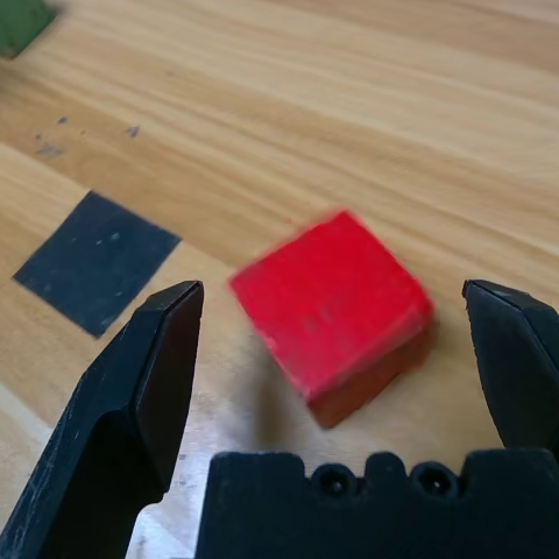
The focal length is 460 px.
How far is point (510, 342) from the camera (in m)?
0.098
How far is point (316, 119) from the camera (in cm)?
19.7
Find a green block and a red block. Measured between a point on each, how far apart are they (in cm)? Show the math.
Green block: at (0, 28), depth ≈ 24.4 cm
Red block: at (341, 315), depth ≈ 11.3 cm
Gap across the image ≈ 22.1 cm
Depth gap = 24.4 - 11.3 = 13.1 cm
Straight-line distance = √(gap across the image² + depth gap²) = √(22.1² + 13.1²) = 25.7 cm
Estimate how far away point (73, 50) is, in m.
0.250
